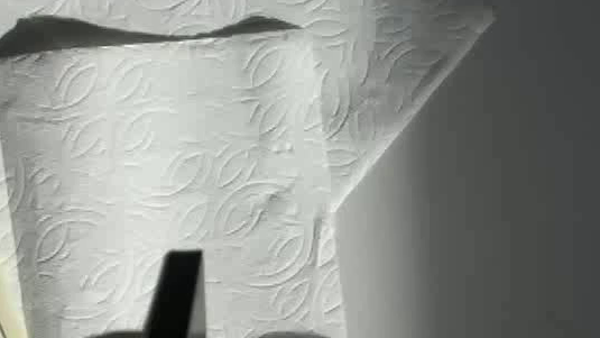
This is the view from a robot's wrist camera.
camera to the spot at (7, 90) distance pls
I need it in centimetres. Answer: Roughly 43.0 centimetres.
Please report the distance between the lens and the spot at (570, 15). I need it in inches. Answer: 19.8 inches, roughly.
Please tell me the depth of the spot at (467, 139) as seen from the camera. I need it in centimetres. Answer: Looks like 49.2 centimetres.
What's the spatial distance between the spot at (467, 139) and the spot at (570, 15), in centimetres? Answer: Approximately 9.9 centimetres.
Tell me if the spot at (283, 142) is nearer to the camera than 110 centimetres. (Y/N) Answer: Y
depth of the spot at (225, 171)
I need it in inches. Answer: That's 18.1 inches.
